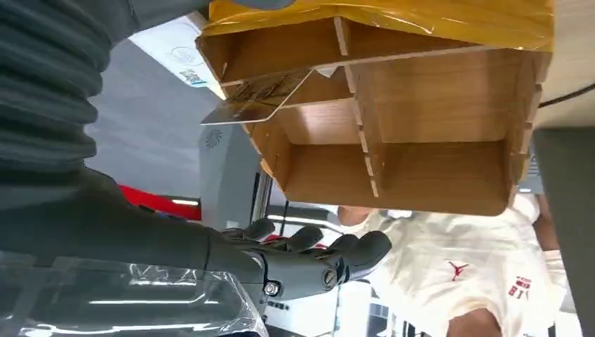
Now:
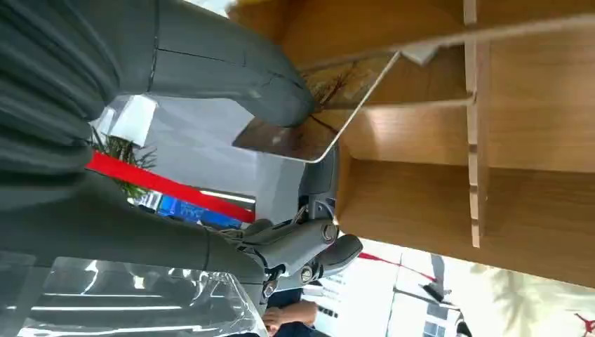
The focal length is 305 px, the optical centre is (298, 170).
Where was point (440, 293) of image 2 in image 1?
hidden
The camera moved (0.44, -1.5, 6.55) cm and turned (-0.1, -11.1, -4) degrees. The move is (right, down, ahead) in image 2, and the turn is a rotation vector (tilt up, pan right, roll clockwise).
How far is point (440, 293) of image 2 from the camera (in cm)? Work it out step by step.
Same point in image 1: hidden, so can't triangulate
Depth by eye ~ 302.8 cm
